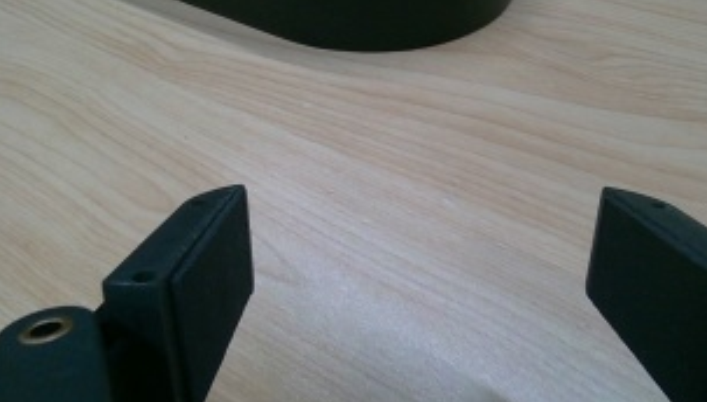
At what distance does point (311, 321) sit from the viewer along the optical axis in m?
0.137

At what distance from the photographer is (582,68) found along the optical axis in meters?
0.208

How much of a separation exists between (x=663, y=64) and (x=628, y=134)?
0.054m

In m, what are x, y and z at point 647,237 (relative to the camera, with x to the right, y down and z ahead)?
(0.048, 0.006, 0.080)

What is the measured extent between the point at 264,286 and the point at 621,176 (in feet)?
0.405

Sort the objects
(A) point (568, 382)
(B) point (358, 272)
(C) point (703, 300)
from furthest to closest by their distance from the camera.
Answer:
(B) point (358, 272) > (A) point (568, 382) > (C) point (703, 300)

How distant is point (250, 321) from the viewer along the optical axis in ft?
0.450

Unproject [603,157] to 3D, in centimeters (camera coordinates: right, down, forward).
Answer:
(8.8, -1.5, 17.5)

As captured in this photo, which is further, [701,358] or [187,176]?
[187,176]

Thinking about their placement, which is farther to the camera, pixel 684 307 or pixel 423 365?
pixel 423 365

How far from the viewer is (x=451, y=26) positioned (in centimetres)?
21.6

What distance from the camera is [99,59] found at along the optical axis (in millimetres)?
214

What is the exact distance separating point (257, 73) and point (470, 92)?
0.280 feet

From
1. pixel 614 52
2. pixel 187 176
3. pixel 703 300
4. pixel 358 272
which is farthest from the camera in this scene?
pixel 614 52

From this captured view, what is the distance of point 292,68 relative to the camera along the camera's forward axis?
20.9 centimetres

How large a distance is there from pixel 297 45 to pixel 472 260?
125 mm

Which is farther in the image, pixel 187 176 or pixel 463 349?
pixel 187 176

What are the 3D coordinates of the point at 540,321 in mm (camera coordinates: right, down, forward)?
(51, 33, 135)

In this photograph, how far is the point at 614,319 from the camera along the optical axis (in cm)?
8.9

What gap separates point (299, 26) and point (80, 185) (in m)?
0.105

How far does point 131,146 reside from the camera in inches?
7.12

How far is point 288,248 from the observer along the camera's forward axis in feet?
0.498

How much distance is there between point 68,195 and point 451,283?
0.408 feet
